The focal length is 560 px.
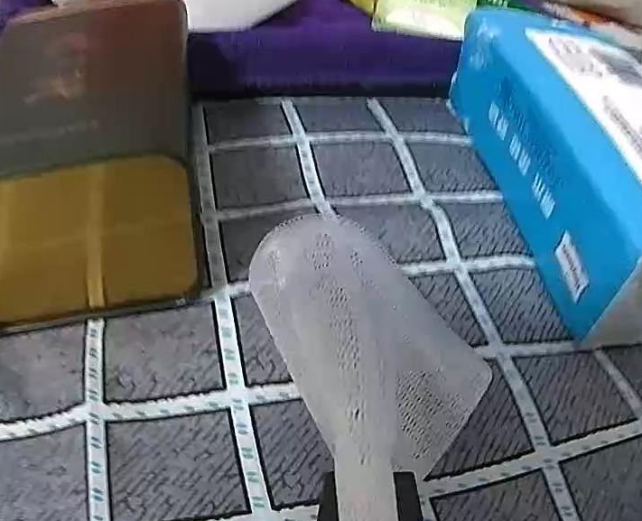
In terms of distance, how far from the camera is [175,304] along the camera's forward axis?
176 mm

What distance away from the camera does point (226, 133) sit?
240 millimetres

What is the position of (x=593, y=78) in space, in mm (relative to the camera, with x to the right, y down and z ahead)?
(111, -80, 204)

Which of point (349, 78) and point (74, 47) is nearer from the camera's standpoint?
point (74, 47)

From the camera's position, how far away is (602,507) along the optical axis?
0.458 feet

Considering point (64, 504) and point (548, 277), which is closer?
point (64, 504)

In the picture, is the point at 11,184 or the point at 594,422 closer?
the point at 11,184

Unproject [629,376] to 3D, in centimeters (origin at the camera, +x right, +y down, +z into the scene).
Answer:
(11.0, 3.9, 17.3)

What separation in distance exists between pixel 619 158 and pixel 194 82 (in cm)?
18.2

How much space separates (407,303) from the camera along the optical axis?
149 millimetres

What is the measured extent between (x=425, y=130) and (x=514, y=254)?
0.081 meters

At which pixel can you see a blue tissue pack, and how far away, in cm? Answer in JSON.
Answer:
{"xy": [609, 173], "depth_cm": 16.2}

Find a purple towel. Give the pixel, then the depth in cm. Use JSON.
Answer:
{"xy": [321, 38], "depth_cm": 24.3}

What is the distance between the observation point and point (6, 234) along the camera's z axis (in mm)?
137

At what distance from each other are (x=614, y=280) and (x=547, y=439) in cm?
5.4

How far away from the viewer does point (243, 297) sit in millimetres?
180

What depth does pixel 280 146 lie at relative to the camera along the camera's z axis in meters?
0.237

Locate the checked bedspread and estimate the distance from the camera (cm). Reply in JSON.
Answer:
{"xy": [158, 471], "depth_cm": 13.8}

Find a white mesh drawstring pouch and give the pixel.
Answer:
(366, 345)

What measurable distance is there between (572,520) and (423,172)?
153 millimetres

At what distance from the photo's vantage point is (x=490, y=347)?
177 millimetres
